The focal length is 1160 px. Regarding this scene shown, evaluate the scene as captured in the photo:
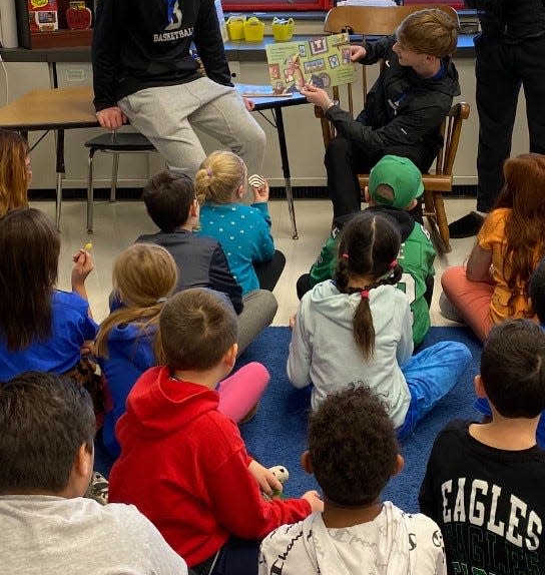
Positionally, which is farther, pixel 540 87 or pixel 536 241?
pixel 540 87

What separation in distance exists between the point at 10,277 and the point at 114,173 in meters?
2.89

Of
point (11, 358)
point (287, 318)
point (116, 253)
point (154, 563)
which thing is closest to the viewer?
point (154, 563)

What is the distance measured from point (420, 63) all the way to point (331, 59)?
0.67 metres

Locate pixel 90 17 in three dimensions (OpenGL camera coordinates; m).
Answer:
(-0.93, 1.37, -6.10)

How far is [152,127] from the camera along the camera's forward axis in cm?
509

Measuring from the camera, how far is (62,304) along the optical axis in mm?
3251

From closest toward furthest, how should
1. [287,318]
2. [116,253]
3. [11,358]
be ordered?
[11,358] → [287,318] → [116,253]

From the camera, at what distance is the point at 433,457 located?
238cm

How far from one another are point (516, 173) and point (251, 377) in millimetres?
1060

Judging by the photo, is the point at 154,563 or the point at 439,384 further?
the point at 439,384

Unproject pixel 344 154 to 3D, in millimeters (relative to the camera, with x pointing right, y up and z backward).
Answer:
(298, 546, -4881)

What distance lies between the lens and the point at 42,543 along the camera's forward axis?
176 cm

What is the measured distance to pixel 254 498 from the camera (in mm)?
2455

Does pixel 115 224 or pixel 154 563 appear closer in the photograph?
pixel 154 563

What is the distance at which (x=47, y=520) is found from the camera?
5.80 feet

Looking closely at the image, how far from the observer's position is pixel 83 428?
1891 mm

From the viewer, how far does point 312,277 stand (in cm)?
420

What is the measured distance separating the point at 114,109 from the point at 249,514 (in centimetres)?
299

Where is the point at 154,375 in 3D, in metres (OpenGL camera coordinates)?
(-0.26, -0.20, -2.59)

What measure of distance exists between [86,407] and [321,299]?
1.40 metres

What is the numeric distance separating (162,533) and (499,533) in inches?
29.4

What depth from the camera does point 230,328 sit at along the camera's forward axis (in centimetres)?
256
